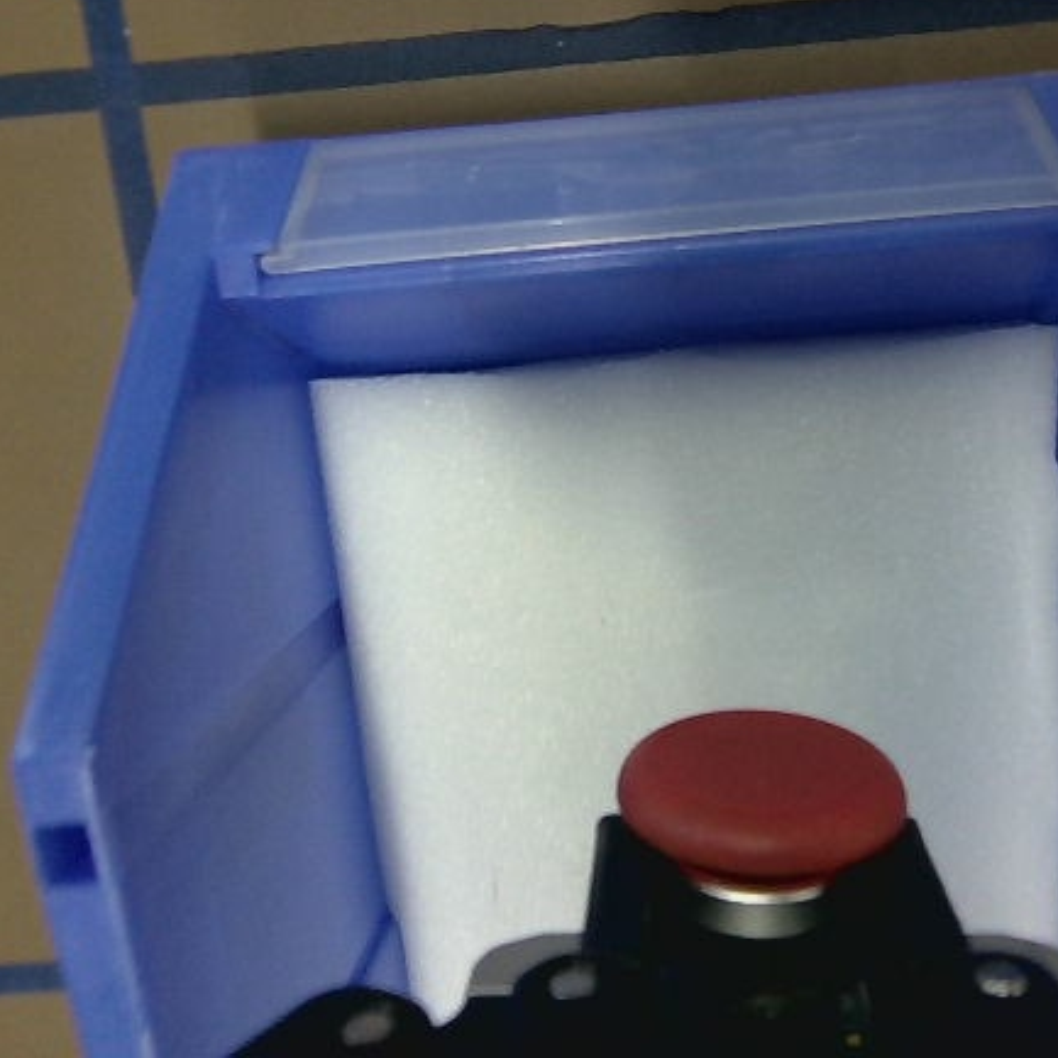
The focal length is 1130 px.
Question: How wide does the red-capped button located at 758,800 measure, in centimeters? Number only.
Answer: 3.6

Question: Could you estimate how far the red-capped button located at 758,800 is from the camera, in centimeters? Number only.
Answer: 14.2

